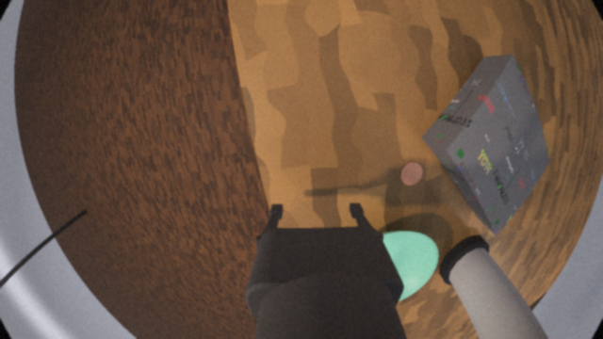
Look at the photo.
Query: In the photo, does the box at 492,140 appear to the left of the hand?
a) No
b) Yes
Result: a
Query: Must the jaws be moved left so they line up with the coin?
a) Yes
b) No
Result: b
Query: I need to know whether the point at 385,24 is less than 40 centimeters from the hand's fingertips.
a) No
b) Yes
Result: b
